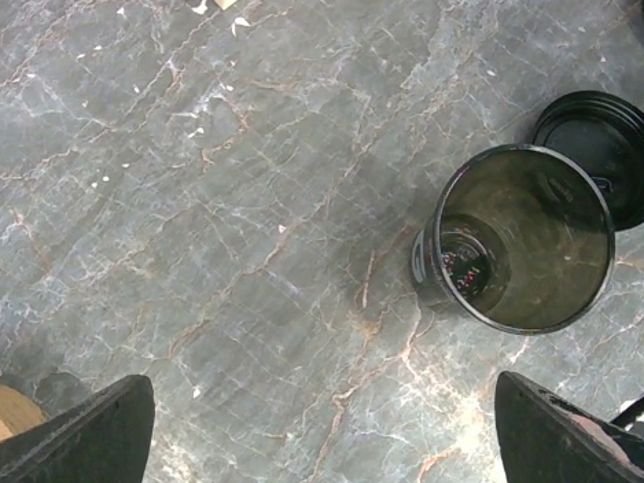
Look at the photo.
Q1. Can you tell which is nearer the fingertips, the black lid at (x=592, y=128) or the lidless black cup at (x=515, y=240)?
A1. The lidless black cup

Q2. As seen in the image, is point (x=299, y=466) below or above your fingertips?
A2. Below

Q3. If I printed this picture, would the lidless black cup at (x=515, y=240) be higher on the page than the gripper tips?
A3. Yes

